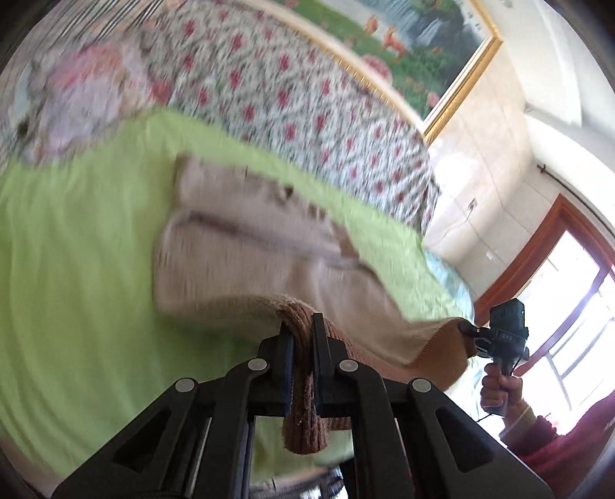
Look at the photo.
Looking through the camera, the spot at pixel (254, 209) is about 45 cm away.
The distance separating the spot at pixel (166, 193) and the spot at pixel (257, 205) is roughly 19 cm.
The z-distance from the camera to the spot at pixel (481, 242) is 175 cm.
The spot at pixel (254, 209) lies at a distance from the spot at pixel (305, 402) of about 40 cm.
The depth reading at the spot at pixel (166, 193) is 33 cm.
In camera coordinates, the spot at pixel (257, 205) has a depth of 47 cm.
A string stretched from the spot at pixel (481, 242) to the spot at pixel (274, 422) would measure 232 cm.
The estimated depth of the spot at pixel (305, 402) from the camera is 10 cm.
